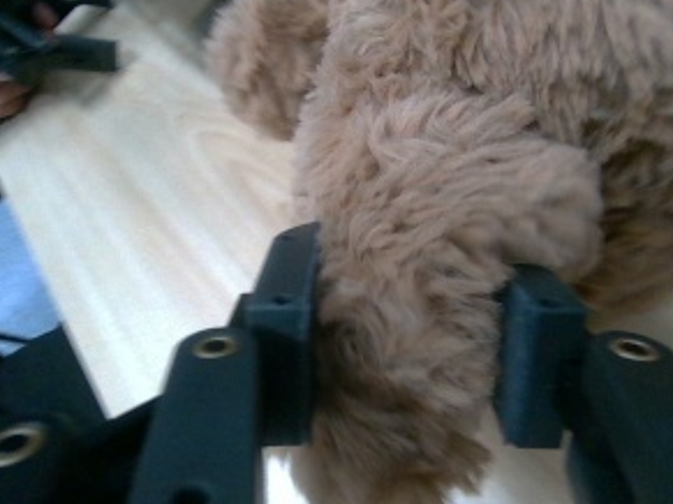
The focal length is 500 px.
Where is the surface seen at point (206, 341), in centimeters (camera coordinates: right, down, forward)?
(-2.0, 1.3, 7.6)

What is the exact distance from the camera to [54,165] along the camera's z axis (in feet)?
1.17

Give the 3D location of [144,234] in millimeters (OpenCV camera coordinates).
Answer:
(-106, -10, 278)

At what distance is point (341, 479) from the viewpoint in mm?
90

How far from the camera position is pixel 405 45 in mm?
136

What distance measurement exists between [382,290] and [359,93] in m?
0.07

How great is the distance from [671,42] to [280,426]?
0.14 m

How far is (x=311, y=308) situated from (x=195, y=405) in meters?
0.03

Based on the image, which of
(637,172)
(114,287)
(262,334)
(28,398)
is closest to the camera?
(262,334)

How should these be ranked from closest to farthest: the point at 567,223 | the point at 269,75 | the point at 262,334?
the point at 262,334
the point at 567,223
the point at 269,75

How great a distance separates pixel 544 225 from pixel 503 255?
1.3 centimetres

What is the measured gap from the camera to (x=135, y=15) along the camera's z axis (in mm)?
405

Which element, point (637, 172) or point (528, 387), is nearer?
point (528, 387)

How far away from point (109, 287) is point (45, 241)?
8.1cm

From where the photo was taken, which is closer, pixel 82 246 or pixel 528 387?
pixel 528 387

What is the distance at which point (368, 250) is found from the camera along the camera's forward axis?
9.7 centimetres

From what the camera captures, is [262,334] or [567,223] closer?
[262,334]

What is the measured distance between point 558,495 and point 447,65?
12.4cm

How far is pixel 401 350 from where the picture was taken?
0.09 meters

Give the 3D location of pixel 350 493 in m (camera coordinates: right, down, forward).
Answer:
(0.003, 0.043, 0.090)

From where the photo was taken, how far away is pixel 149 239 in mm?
275

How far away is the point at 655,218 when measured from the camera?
0.16m

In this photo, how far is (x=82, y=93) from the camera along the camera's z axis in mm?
384
